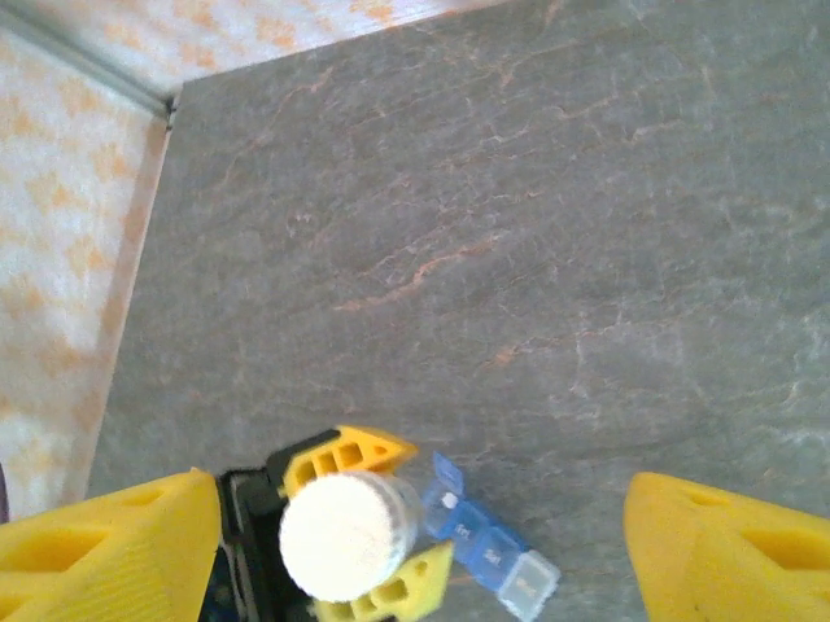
the fingertips are the origin. camera axes are x right, y down, z forward. where is the strip, in metres?
[0.057, 0.148, 0.272]
Where would the small white pill be in the camera's coordinate system (x right, y down, z forward)? Give x, y, z in metres.
[0.022, 0.155, 0.409]
